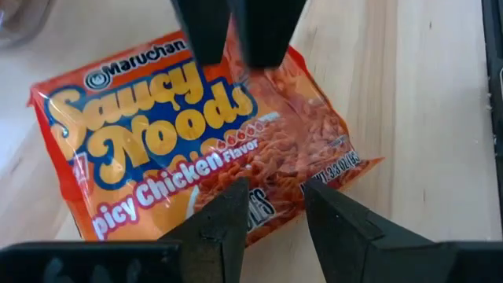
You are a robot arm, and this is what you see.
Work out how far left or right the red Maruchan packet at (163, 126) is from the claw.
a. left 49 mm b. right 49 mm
a
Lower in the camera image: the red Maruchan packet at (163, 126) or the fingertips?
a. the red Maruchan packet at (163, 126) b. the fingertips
b
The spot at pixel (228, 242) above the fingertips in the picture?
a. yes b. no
b
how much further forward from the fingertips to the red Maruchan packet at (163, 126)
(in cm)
1.0 cm.
